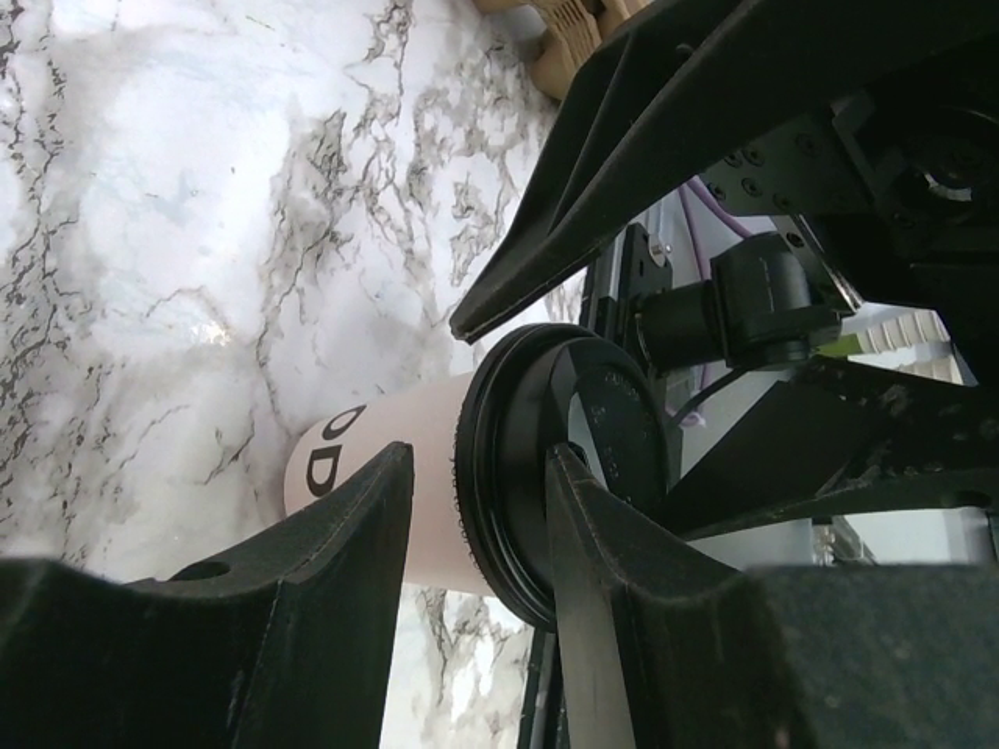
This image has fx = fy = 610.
required lateral move for the black lid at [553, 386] ... right
the black lid z-depth ... 6 inches
